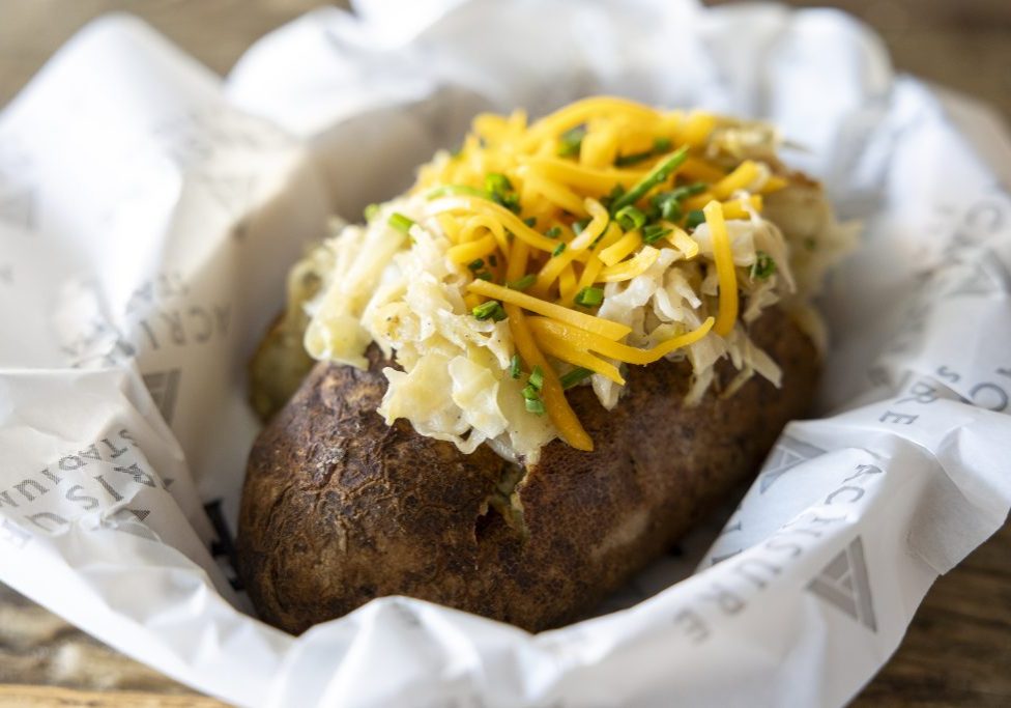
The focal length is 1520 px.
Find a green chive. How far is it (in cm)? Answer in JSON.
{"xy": [652, 179], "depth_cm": 27.9}
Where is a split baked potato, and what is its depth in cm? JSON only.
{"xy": [531, 368], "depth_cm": 25.9}
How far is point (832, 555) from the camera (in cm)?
24.1
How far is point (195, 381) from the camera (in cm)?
30.1
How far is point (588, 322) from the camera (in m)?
0.256
